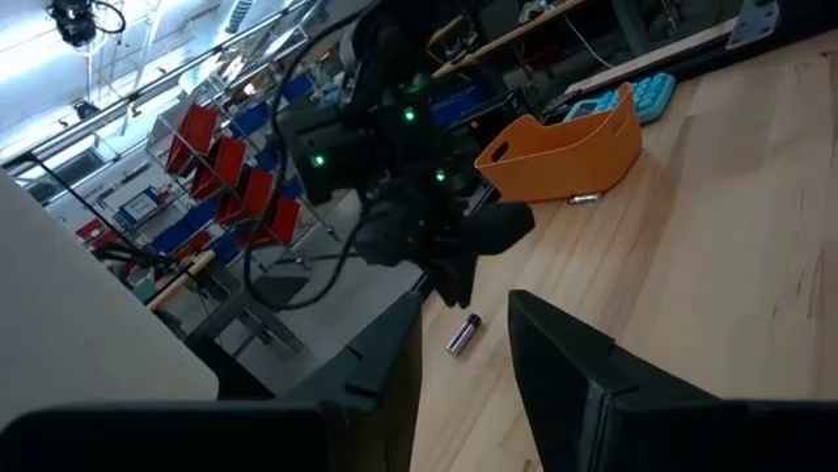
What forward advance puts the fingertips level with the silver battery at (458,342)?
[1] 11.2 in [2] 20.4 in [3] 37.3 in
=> [1]
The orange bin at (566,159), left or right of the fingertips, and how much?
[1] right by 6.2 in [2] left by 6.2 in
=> [1]
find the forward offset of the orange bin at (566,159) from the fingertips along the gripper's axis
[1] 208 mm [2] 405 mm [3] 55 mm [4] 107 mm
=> [2]
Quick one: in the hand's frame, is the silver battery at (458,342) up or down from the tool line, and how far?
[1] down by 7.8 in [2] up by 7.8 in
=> [1]
